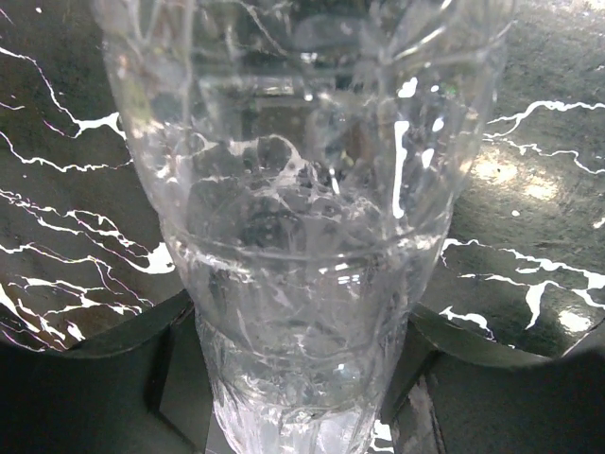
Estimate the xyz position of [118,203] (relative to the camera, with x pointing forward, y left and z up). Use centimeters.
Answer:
(16.4, 8.3, 1.2)

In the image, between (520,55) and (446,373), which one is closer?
(446,373)

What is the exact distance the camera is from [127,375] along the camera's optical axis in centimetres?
6.9

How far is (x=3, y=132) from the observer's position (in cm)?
16.0

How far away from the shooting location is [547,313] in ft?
0.463

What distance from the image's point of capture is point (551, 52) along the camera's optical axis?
0.100 metres

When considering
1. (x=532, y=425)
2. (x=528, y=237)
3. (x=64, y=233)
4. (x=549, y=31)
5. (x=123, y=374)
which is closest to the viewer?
(x=532, y=425)

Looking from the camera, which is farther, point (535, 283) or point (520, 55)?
point (535, 283)

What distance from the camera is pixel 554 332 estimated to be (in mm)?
145

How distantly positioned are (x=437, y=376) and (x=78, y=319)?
216mm

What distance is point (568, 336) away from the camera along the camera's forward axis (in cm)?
14.4

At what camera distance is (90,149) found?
15.3 cm

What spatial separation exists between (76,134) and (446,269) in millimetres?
159

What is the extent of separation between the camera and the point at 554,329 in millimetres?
144

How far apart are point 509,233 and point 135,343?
0.399 ft

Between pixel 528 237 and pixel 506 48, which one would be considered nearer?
pixel 506 48

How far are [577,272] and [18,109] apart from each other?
0.227 metres

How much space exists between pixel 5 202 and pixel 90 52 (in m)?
0.101

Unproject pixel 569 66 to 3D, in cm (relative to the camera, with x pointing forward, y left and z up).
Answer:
(10.1, -7.3, 4.5)

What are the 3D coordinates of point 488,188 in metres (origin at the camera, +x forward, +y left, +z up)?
(0.123, -0.062, 0.014)

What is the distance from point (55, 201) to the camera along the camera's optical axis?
0.568 feet

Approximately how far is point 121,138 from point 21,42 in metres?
0.047

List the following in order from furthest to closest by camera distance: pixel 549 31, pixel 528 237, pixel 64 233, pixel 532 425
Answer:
1. pixel 64 233
2. pixel 528 237
3. pixel 549 31
4. pixel 532 425
